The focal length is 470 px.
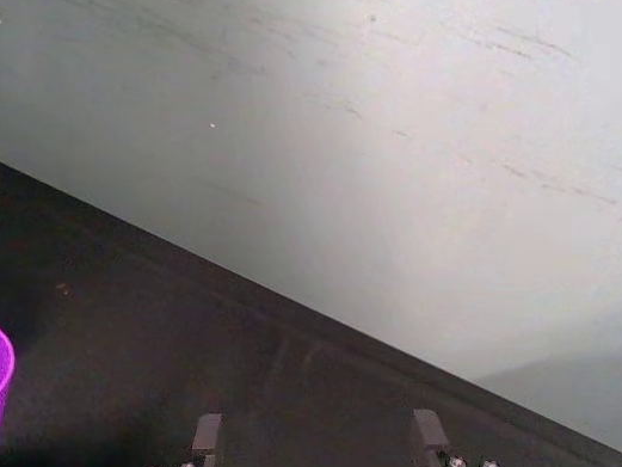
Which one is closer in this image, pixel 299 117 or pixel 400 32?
pixel 400 32

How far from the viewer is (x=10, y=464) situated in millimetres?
245

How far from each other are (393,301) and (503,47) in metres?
0.382

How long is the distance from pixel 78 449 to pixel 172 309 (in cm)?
12.9

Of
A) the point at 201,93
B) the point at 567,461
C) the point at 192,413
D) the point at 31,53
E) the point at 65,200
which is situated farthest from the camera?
the point at 31,53

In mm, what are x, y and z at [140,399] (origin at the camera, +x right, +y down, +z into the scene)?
(-112, 109, 298)

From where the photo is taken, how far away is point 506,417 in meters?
0.385

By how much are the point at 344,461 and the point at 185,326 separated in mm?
154

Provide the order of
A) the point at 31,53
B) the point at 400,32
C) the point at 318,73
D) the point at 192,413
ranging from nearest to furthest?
1. the point at 192,413
2. the point at 400,32
3. the point at 318,73
4. the point at 31,53

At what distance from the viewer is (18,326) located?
0.310 metres

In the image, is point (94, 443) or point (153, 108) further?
point (153, 108)

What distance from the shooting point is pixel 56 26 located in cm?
74.4

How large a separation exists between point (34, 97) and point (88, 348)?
66.2cm

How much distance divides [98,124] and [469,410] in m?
0.709

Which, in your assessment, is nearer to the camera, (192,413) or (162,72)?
(192,413)

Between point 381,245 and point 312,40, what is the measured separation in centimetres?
30.8

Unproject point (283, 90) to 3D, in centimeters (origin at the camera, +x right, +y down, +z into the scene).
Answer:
(-4.0, -20.5, 68.2)

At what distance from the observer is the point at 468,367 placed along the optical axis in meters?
0.749

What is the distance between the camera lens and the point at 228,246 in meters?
0.789

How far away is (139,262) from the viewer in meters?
0.405

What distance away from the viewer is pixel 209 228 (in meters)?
0.787

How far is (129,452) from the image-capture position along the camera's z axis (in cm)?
27.1

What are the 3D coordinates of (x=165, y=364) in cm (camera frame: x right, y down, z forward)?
(-10.3, 9.3, 32.4)
